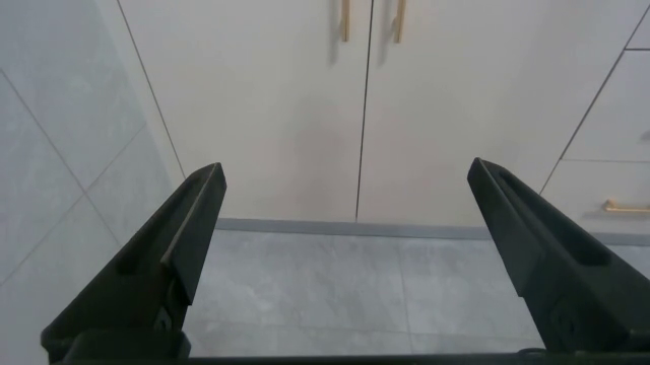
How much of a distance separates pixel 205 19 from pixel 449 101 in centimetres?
45.9

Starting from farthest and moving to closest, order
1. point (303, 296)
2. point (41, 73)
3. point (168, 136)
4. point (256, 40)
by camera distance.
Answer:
point (303, 296) > point (168, 136) > point (256, 40) > point (41, 73)

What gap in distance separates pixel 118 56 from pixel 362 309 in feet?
2.502

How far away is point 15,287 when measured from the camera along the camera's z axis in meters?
0.395

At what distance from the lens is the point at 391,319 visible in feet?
2.684

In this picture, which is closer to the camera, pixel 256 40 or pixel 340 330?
pixel 256 40

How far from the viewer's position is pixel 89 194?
0.514 metres

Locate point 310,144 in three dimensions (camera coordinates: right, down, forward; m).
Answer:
(-0.033, -0.089, 0.709)

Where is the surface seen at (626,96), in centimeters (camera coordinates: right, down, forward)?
(56.6, -16.7, 61.1)

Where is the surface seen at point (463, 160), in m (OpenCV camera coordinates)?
(0.305, -0.055, 0.726)

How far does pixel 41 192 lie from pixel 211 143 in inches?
12.95

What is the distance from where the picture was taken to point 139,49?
22.54 inches

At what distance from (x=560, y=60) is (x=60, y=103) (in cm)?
79.7

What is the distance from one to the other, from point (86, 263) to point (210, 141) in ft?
1.053

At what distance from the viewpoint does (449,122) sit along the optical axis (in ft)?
2.164

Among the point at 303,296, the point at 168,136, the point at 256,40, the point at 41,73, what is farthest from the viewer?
the point at 303,296

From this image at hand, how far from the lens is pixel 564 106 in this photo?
627mm

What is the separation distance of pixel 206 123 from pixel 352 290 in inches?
21.79

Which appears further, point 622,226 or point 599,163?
point 622,226

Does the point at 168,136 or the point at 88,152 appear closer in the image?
the point at 88,152

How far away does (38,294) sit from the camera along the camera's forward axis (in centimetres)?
42.6

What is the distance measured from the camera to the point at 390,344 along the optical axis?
0.778 meters

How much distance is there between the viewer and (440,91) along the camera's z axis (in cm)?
61.4
